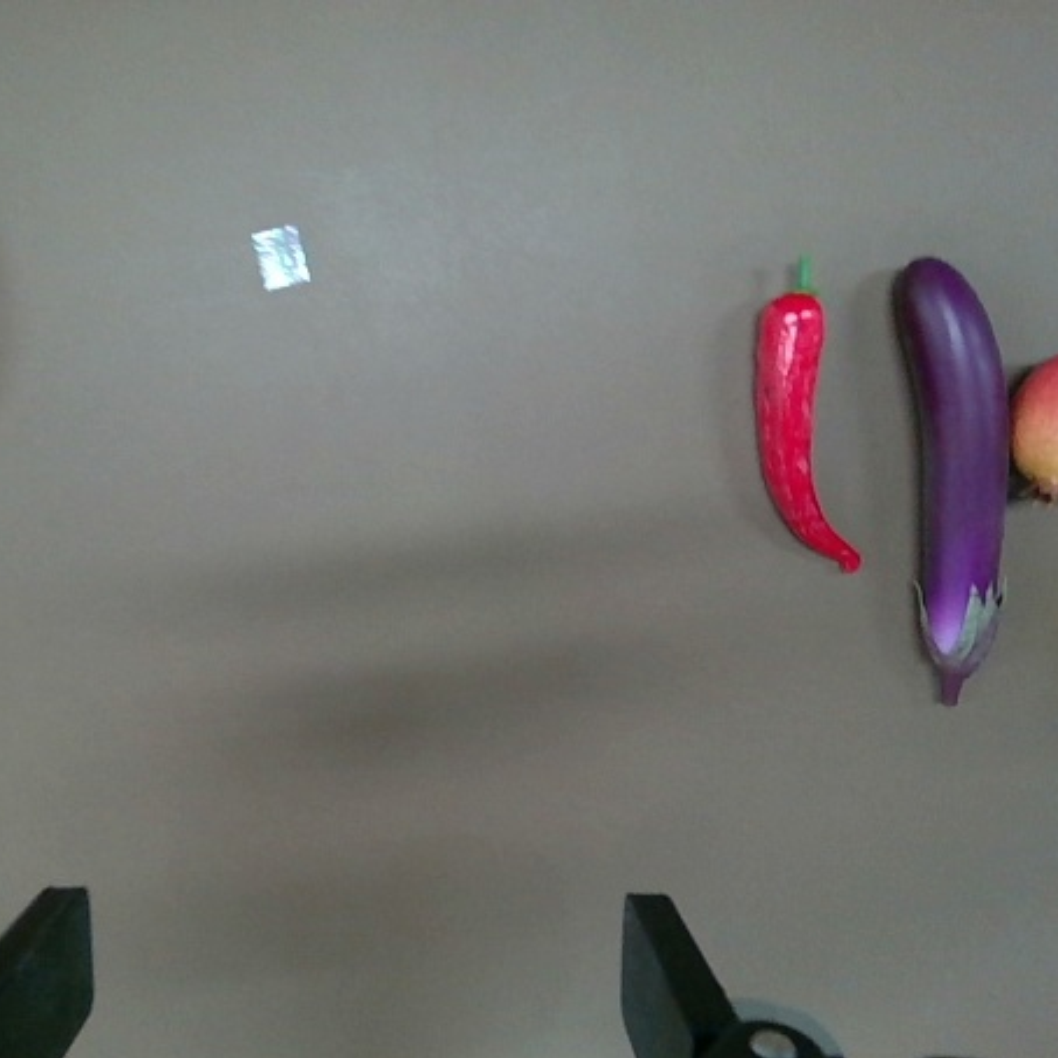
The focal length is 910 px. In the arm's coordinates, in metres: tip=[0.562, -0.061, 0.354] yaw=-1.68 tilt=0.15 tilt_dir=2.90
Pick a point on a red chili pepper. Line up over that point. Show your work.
Red chili pepper: pixel (798, 422)
Going straight down, the gripper lands at: (411, 529)
Gap right in the image ≈ 0.207 m
Gap up in the image ≈ 0.059 m
Image right, in the arm's axes = (cos(yaw), sin(yaw)) = (cos(-1.68), sin(-1.68)) = (-0.109, -0.994)
Image up, in the arm's axes = (-sin(yaw), cos(yaw)) = (0.994, -0.109)
Move = gap right * image right + gap up * image up = 0.207 * (-0.109, -0.994) + 0.059 * (0.994, -0.109) = (0.036, -0.212) m
New position = tip + move = (0.562, -0.061) + (0.036, -0.212) = (0.598, -0.273) m
Distance to move = sqrt(0.036^2 + (-0.212)^2) = 0.215 m
Lined up to begin with (within 0.02 m)? 0.215 >= 0.02, so no
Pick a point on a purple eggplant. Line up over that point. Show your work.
Purple eggplant: pixel (954, 464)
Going straight down, the gripper lands at: (411, 529)
Gap right in the image ≈ 0.291 m
Gap up in the image ≈ 0.036 m
Image right, in the arm's axes = (cos(yaw), sin(yaw)) = (cos(-1.68), sin(-1.68)) = (-0.109, -0.994)
Image up, in the arm's axes = (-sin(yaw), cos(yaw)) = (0.994, -0.109)
Move = gap right * image right + gap up * image up = 0.291 * (-0.109, -0.994) + 0.036 * (0.994, -0.109) = (0.004, -0.293) m
New position = tip + move = (0.562, -0.061) + (0.004, -0.293) = (0.566, -0.354) m
Distance to move = sqrt(0.004^2 + (-0.293)^2) = 0.293 m
Lined up to begin with (within 0.02 m)? 0.293 >= 0.02, so no
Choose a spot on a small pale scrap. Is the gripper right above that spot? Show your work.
Small pale scrap: pixel (280, 257)
Going straight down, the gripper lands at: (411, 529)
Gap right in the image ≈ -0.068 m
Gap up in the image ≈ 0.149 m
Image right, in the arm's axes = (cos(yaw), sin(yaw)) = (cos(-1.68), sin(-1.68)) = (-0.109, -0.994)
Image up, in the arm's axes = (-sin(yaw), cos(yaw)) = (0.994, -0.109)
Move = gap right * image right + gap up * image up = -0.068 * (-0.109, -0.994) + 0.149 * (0.994, -0.109) = (0.156, 0.051) m
New position = tip + move = (0.562, -0.061) + (0.156, 0.051) = (0.718, -0.010) m
Distance to move = sqrt(0.156^2 + 0.051^2) = 0.164 m
Lined up (within 0.02 m)? 0.164 >= 0.02, so no
